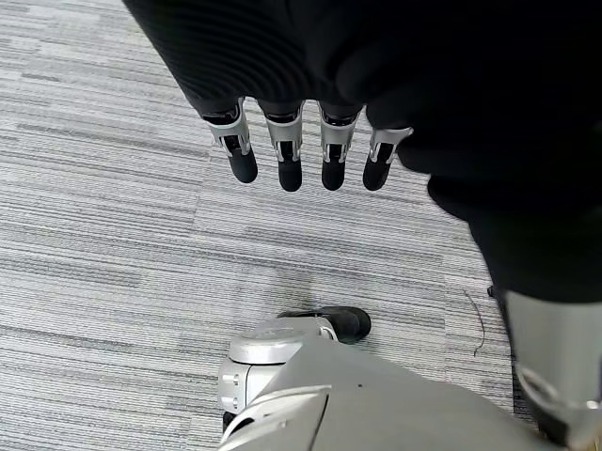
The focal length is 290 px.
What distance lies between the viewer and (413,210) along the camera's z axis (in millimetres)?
660

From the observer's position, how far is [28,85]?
64.3 centimetres

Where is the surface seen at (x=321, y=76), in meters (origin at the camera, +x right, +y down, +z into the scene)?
(0.003, -0.041, 0.072)

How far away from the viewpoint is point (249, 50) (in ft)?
0.234

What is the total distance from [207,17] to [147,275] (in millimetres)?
590

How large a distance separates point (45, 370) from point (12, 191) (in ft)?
1.174

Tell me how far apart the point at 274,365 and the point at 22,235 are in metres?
0.597

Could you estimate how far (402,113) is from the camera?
0.210ft

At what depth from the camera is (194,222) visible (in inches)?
23.67

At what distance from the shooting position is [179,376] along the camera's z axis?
0.536 metres

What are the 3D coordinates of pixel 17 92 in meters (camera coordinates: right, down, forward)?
(-0.635, -0.329, 0.636)

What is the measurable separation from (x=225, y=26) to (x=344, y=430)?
124mm

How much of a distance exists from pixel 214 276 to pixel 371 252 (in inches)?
12.71

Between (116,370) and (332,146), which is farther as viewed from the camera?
(116,370)

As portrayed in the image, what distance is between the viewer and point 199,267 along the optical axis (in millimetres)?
581

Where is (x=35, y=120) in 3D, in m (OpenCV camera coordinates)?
(-0.579, -0.259, 0.623)

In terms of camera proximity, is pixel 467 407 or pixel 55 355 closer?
pixel 467 407

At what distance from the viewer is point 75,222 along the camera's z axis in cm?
58.1

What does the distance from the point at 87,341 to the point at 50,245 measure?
0.201m

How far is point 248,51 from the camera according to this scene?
71 mm

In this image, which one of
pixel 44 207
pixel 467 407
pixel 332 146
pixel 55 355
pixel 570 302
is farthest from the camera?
pixel 44 207

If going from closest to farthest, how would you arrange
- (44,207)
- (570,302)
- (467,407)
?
1. (570,302)
2. (467,407)
3. (44,207)
